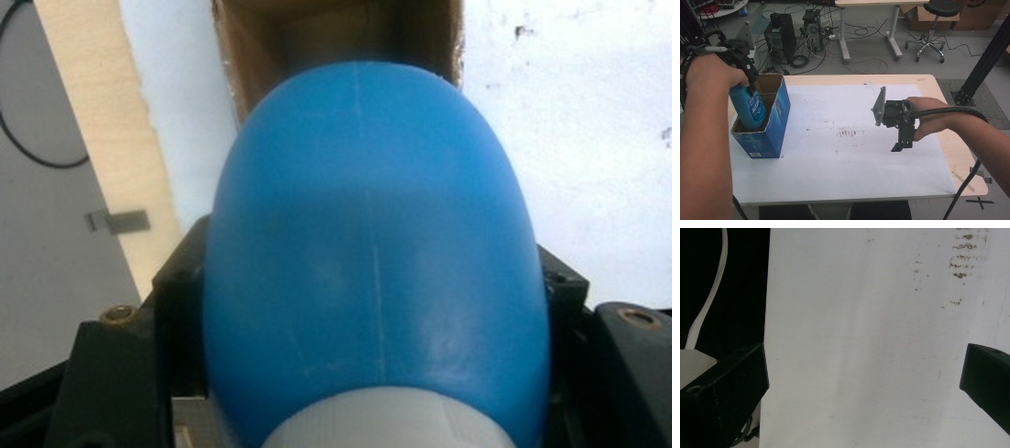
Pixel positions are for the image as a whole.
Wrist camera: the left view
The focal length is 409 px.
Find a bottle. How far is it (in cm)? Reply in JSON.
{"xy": [370, 233], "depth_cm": 6.6}
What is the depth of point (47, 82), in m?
1.026
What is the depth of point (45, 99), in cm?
104.5
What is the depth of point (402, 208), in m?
0.067
